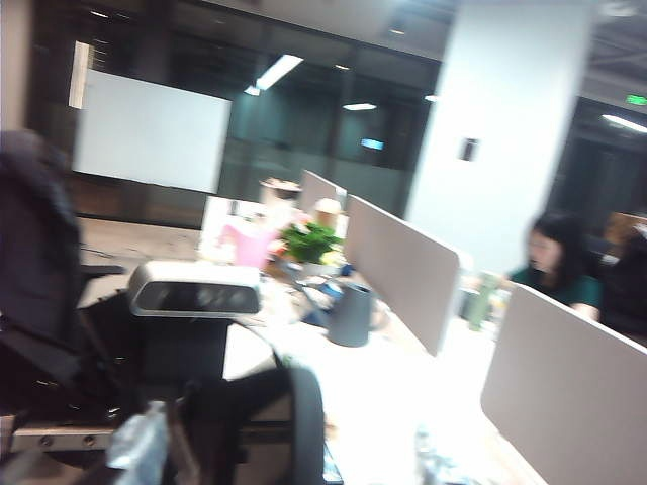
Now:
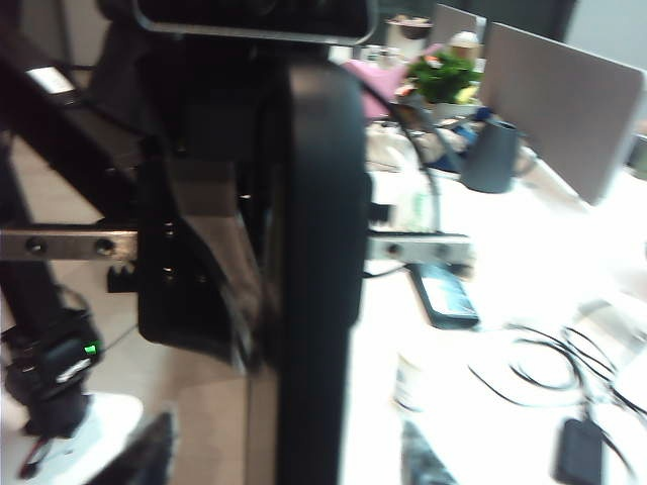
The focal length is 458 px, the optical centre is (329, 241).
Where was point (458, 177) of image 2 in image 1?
[324, 331]
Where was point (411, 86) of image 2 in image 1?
[284, 247]
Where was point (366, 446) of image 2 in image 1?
out of view
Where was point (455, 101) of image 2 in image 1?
[320, 262]
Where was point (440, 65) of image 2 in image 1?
[307, 231]
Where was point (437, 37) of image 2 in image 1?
[305, 200]
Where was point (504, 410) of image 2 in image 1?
out of view
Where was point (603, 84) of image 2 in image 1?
[433, 258]
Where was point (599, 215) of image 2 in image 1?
[442, 366]
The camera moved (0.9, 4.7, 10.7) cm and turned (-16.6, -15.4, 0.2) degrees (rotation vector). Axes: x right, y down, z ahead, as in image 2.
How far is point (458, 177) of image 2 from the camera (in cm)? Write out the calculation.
In image 1: (324, 331)
Lens distortion: small
Without the rotation = (324, 331) rotated by (16.6, 15.4, -0.2) degrees = (450, 197)
Shift in y = 197 - 177 = 20 px
Pixels from centre = 197 - 241 = -44 px
Depth = (focal length * move down - pixels from centre * move ahead) / shift = (458 * 4.7 - (-44) * 10.7) / 20 = (2152.6 - (-470.8)) / 20 = 2623.4 / 20 = 131.2 cm
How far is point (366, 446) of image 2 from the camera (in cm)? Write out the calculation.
In image 1: out of view, so can't triangulate
Estimated depth ~ 53.5 cm
